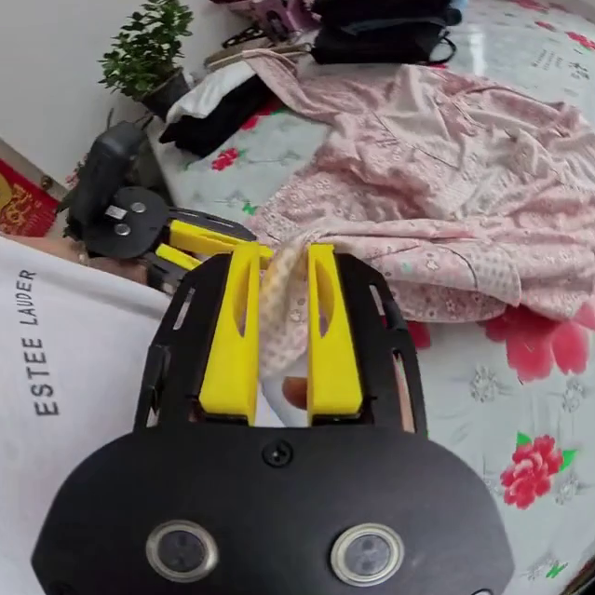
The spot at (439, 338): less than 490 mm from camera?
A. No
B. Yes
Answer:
B
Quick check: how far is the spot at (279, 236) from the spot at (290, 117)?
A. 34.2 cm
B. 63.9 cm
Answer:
A
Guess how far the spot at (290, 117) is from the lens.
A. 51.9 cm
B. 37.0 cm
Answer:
A
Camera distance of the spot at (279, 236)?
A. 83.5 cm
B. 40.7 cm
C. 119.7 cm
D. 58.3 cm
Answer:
B
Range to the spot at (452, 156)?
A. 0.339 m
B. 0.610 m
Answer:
A
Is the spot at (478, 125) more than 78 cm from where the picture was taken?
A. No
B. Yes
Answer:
A
